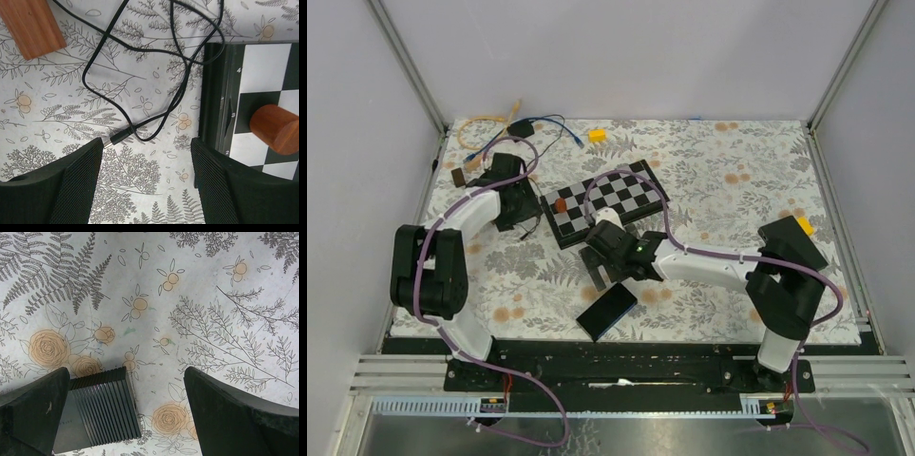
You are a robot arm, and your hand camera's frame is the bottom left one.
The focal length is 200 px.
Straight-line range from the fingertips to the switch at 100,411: 6.0 cm.
